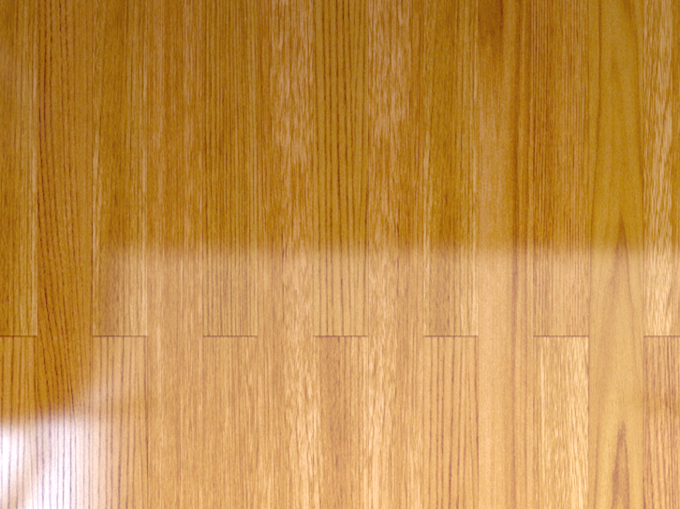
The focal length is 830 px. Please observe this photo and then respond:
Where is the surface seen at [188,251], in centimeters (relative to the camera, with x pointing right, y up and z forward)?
(-7, 0, 39)

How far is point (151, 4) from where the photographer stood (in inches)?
15.3

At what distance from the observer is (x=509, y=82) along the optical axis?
392 mm

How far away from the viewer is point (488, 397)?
394 mm

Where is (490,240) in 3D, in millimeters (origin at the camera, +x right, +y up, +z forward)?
(71, 6, 393)

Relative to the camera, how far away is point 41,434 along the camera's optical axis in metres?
0.39

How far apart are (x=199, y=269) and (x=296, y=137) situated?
8cm

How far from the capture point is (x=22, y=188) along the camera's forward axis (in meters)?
0.39

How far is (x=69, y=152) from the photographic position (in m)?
0.39

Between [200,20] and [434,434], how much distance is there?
225 mm

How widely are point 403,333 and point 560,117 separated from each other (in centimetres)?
13

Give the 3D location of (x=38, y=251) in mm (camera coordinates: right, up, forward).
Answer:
(-142, 2, 392)

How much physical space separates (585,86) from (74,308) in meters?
0.26

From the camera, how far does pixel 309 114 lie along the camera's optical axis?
15.4 inches

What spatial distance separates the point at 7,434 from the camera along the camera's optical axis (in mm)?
393

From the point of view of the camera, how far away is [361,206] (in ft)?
1.29

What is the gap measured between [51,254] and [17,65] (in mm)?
91

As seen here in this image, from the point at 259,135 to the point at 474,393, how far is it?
0.16m
